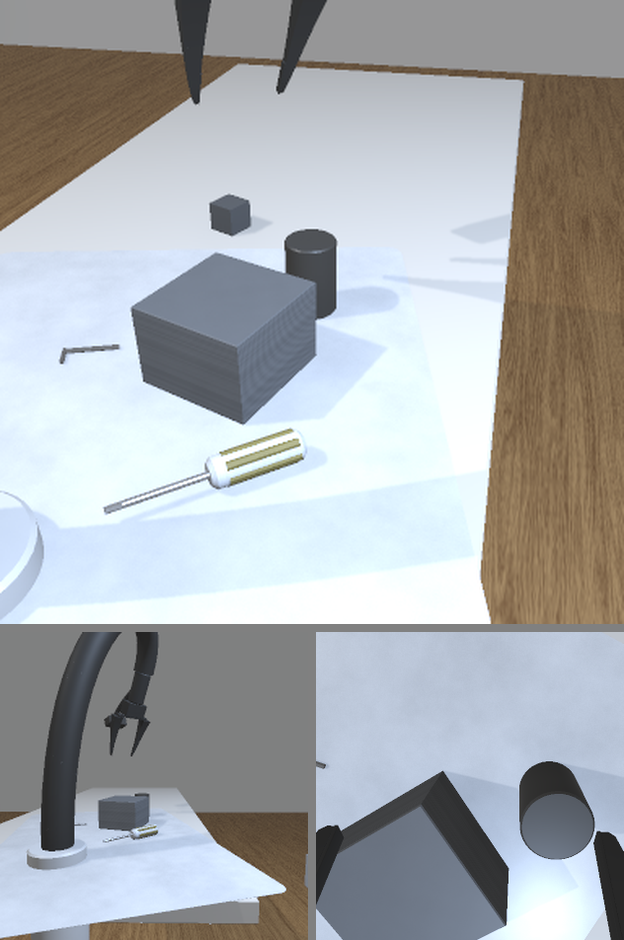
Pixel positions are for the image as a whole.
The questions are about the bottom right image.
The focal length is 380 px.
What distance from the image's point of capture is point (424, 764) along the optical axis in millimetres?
275

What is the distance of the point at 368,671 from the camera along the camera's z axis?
0.258m

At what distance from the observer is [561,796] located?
0.203 m

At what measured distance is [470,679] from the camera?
0.824 feet

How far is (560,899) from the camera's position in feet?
0.979

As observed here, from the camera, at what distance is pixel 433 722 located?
0.264m

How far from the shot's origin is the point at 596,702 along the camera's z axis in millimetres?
246
